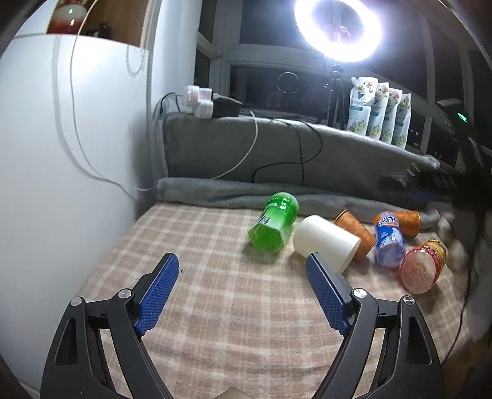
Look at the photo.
* **width across the toppled green bottle:** 56 mm
* **camera depth of the white cup:** 261 mm
* **less depth (the plaid cloth vs the toppled green bottle):** the plaid cloth
* **the grey blanket near (192, 191) depth:** 409 mm
